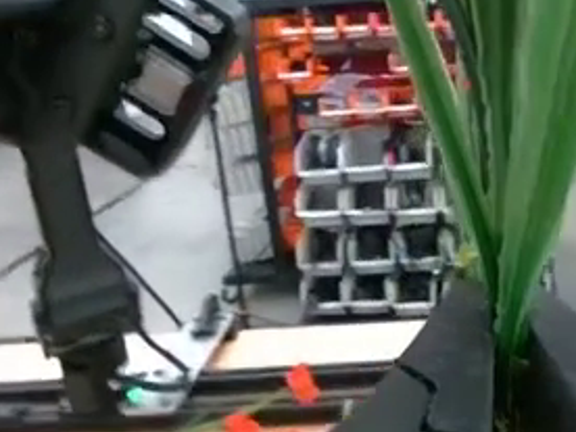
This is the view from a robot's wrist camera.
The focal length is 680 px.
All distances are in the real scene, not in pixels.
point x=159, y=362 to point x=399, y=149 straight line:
157.6 centimetres
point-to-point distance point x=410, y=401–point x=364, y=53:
222.4 centimetres
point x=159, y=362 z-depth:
72.9 centimetres
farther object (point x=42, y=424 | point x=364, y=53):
point x=364, y=53
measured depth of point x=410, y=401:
6.5 centimetres
